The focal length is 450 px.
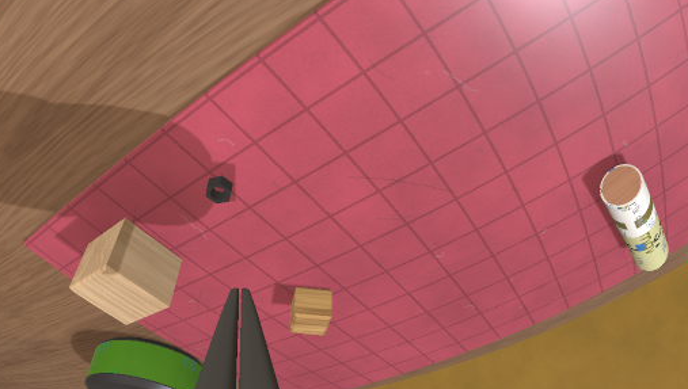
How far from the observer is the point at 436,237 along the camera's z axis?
201 millimetres

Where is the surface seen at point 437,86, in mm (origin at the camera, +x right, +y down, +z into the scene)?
(32, -36, 149)

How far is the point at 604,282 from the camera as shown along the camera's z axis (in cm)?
24.1

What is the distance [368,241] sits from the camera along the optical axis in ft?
0.657

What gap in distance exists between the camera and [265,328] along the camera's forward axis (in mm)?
249

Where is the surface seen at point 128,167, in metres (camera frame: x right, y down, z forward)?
(-0.085, -0.010, 0.165)

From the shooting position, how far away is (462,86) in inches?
5.88

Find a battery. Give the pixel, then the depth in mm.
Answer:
(634,216), 171 mm

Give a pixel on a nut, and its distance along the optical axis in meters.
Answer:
(216, 194), 0.174 meters

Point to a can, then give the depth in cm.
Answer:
(143, 378), 24.2 cm

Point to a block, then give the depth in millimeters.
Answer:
[126, 273], 170 millimeters

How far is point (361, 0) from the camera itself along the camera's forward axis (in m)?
0.127

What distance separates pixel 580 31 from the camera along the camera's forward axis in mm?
136

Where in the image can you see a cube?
(311, 311)

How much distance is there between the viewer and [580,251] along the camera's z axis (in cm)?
21.8
